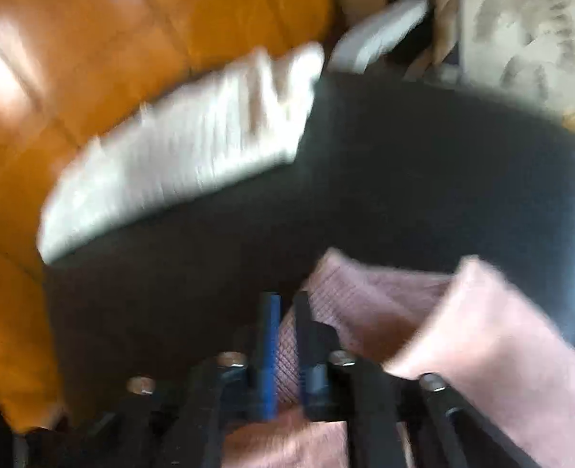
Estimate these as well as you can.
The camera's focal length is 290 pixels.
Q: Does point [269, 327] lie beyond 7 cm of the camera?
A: Yes
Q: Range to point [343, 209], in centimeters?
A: Close to 22.5 cm.
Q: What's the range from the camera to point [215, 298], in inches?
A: Around 8.7 in.
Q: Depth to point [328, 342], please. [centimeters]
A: About 8.8 cm from the camera.
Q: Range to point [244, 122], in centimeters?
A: Estimated at 29.3 cm.
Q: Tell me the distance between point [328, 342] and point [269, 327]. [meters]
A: About 0.021 m, straight-line.
